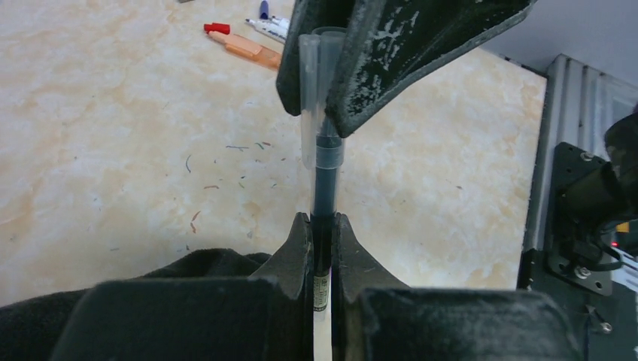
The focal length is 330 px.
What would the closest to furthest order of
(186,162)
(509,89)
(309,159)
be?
(309,159) < (186,162) < (509,89)

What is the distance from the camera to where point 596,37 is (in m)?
0.515

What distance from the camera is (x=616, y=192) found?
12.72 inches

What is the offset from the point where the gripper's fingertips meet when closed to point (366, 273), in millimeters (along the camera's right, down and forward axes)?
(11, 4, -67)

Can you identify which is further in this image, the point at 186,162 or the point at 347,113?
the point at 186,162

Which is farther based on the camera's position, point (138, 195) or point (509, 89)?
point (509, 89)

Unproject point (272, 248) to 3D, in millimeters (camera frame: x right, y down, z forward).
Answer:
(-49, 65, 312)

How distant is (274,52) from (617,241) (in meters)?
0.484

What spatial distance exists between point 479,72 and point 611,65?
0.242 m

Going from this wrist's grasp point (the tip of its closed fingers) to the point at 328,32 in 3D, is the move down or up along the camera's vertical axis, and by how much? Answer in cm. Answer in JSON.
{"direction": "up", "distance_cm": 5.7}

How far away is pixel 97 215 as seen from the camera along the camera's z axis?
30.0 centimetres

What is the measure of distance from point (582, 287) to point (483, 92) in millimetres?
281

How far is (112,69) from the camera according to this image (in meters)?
0.385

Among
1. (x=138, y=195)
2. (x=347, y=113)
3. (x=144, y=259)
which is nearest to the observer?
(x=347, y=113)

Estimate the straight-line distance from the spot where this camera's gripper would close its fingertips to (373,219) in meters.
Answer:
0.203

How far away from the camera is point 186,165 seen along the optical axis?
0.340 metres

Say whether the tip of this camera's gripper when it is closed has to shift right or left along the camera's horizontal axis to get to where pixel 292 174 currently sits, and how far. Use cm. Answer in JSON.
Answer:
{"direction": "left", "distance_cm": 3.5}

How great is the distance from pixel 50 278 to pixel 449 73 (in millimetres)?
529

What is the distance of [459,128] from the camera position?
0.431 m

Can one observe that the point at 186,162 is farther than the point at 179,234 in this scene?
Yes

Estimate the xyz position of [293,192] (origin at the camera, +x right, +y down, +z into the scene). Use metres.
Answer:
(-0.032, 0.013, 0.345)

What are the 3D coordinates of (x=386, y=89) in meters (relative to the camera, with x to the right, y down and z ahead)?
(0.017, -0.025, 0.089)

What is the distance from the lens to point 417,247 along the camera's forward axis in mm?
337

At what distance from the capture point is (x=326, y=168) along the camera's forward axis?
0.107 m

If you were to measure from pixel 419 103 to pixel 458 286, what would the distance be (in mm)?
242

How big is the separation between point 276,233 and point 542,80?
0.489m

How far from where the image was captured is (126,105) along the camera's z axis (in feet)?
1.194
